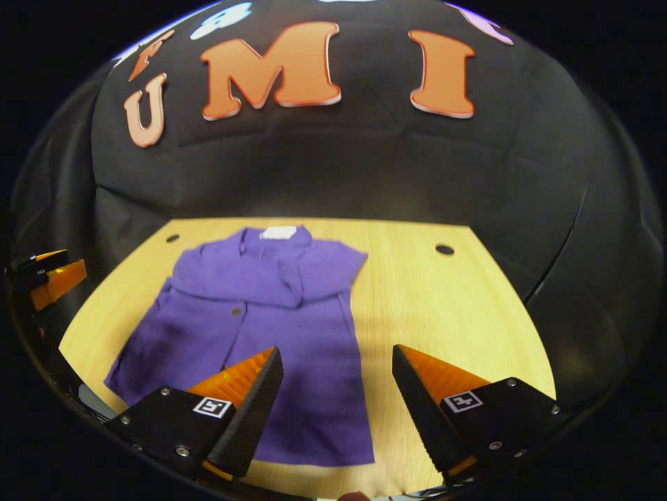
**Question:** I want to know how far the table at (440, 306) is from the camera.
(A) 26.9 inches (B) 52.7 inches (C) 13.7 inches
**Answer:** C

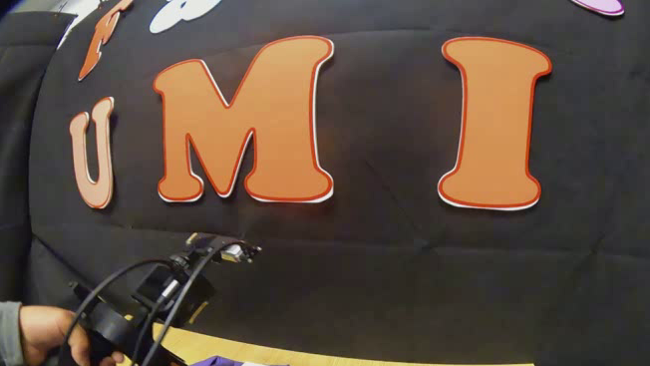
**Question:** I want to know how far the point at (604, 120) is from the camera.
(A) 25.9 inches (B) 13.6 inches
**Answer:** B

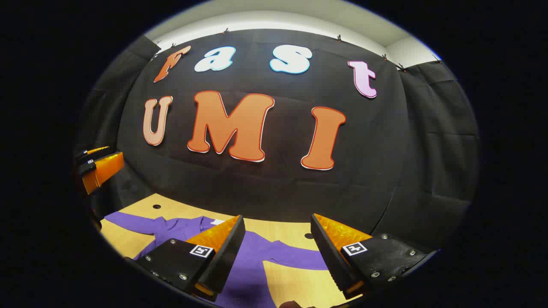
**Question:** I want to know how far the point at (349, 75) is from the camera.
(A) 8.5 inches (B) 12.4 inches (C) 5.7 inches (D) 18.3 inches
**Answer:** D

